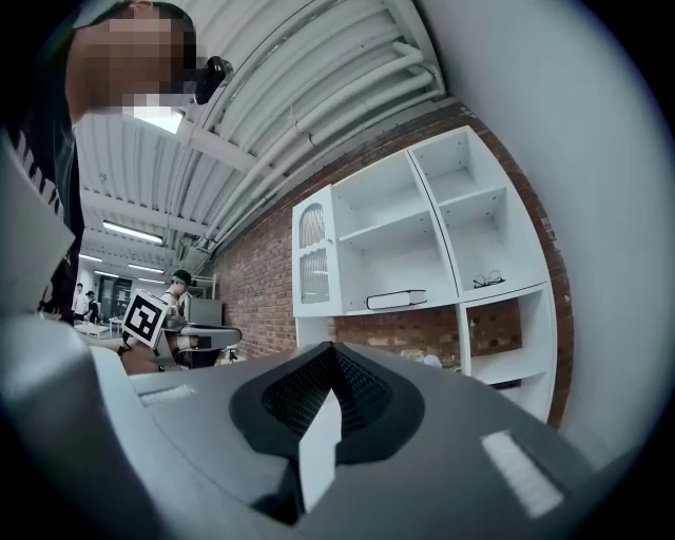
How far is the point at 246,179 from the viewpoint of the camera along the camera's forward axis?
4.323 feet

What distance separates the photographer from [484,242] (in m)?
0.518

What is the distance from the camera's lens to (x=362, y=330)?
0.881m

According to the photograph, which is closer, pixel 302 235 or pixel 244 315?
pixel 302 235

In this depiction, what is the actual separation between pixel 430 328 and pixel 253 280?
70.25 inches

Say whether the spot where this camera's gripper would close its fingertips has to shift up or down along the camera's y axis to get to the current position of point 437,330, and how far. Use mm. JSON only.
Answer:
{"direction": "down", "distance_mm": 242}

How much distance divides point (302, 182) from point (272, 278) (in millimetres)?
1018

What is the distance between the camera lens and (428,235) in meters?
0.682

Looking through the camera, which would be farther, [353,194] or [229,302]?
[229,302]

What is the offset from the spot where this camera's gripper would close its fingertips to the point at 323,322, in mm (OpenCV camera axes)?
(-72, 268, 814)

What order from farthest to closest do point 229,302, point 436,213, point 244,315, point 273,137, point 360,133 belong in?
point 229,302
point 244,315
point 273,137
point 360,133
point 436,213

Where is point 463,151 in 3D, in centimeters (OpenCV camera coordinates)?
(56.3, -52.1, 49.9)

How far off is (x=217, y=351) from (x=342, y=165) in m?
1.430

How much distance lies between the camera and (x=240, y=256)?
2108 millimetres

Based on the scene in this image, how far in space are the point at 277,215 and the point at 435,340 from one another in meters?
1.762

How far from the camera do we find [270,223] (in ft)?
5.673

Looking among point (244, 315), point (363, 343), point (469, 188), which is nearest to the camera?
point (469, 188)

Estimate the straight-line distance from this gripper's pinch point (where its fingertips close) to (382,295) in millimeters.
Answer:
440

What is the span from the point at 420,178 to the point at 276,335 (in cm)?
152.0

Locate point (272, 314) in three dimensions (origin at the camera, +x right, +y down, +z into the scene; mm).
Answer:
(-604, 439, 1418)

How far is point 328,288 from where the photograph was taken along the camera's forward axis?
0.666 m

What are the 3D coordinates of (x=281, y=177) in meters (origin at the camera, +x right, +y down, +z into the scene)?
(-0.553, -0.906, 1.420)

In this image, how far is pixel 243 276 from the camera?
1.952 meters

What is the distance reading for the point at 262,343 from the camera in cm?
146.3

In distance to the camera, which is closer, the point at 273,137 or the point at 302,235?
the point at 302,235

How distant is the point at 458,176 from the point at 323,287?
85.9 centimetres

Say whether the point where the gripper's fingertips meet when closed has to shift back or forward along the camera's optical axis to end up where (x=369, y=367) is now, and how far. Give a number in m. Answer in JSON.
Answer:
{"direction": "back", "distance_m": 0.032}
